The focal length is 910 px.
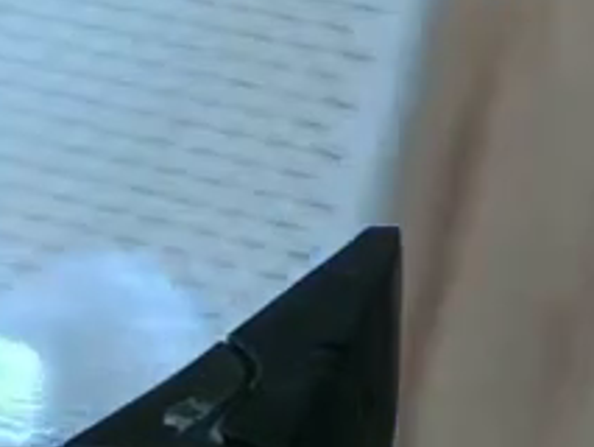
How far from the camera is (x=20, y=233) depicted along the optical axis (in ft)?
1.004

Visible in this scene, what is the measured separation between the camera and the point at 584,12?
0.415 meters

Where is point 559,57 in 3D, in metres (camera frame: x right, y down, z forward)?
(0.126, -0.080, 0.417)

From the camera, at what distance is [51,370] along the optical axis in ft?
0.983

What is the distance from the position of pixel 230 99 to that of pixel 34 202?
0.071m

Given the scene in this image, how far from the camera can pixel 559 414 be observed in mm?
409

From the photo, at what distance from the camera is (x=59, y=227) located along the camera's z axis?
0.303m

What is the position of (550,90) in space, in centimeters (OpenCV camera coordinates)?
(12.2, -6.3, 41.7)

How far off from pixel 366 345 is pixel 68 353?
0.230 metres

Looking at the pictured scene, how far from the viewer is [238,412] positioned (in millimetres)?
68

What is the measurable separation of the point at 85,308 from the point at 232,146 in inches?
2.66

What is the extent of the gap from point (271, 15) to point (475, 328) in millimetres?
196

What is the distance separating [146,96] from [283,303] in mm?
221

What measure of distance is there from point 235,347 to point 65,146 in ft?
0.781

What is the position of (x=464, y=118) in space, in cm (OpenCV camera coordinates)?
(8.1, -5.0, 42.7)

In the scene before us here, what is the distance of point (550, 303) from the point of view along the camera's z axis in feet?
1.352

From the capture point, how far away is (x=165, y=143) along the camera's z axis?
0.296 metres

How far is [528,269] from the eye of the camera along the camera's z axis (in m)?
0.415
